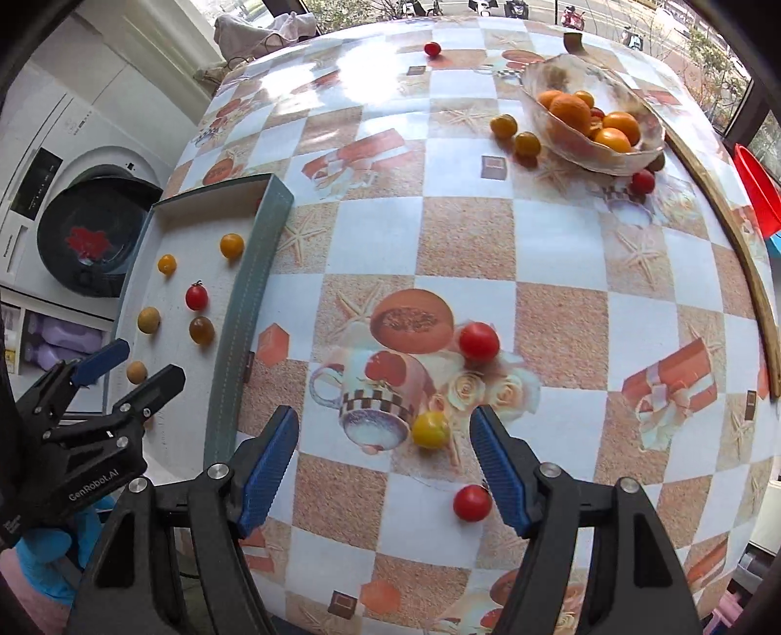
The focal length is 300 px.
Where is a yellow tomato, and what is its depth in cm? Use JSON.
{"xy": [431, 429], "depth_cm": 15.7}
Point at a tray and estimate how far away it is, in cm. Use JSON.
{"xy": [244, 313], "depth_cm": 20.6}
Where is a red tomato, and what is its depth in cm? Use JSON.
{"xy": [472, 502], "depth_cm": 14.2}
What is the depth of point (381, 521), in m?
0.170
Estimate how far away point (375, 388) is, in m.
0.188
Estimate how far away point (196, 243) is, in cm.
26.3
